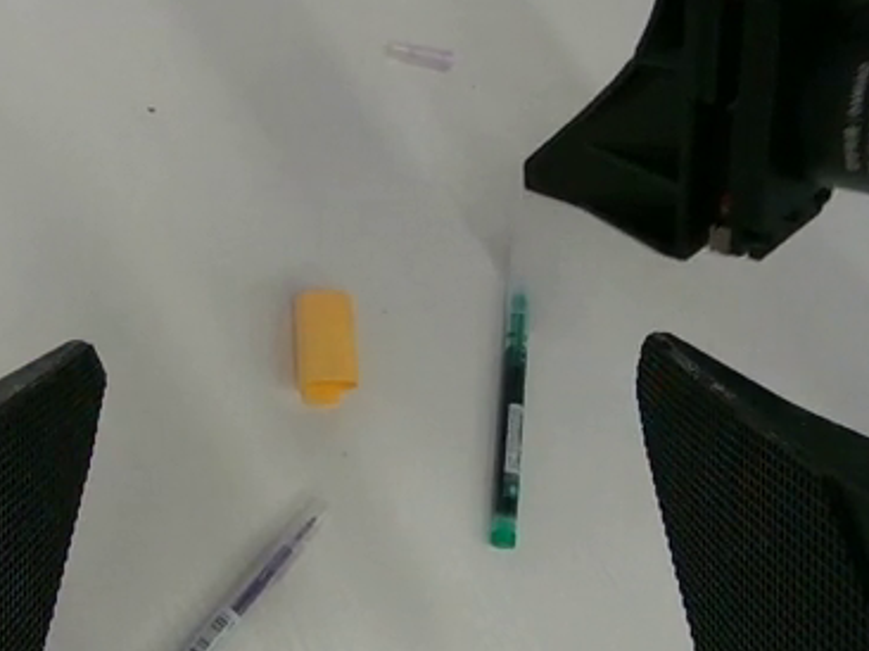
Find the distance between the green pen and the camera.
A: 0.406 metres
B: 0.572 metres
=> A
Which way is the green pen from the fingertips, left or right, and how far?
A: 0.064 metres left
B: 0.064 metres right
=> B
